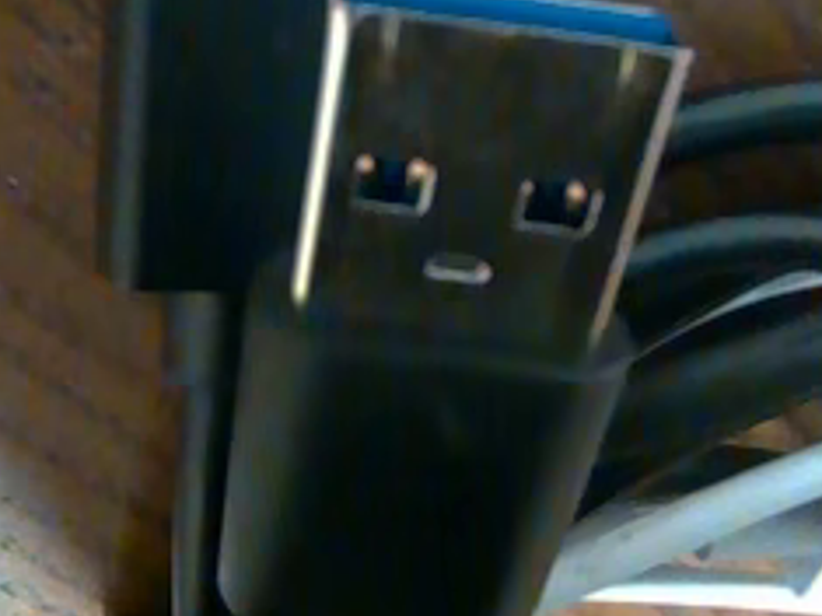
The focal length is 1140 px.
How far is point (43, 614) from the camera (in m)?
0.092
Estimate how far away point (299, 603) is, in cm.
6.5
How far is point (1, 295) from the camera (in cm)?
7.7
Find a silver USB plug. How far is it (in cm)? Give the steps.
Pixel: (498, 106)
Edges: (317, 142), (650, 188)
Span in pixels = √((650 - 317)² + (188 - 142)²) = 336 px
True span ≈ 1.6 cm
Distance from the camera = focal length × true span / span in pixels = 1140 × 1.6 / 336 = 5.4 cm
